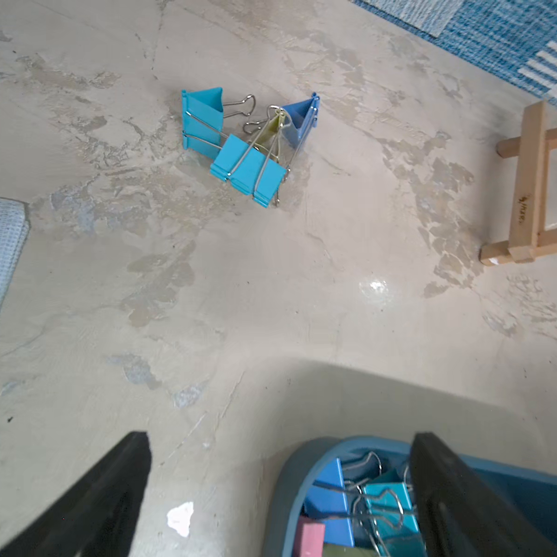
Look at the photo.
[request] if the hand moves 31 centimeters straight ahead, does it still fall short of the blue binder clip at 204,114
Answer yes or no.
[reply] No
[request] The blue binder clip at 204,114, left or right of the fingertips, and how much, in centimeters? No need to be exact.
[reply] I'd say 6 centimeters left.
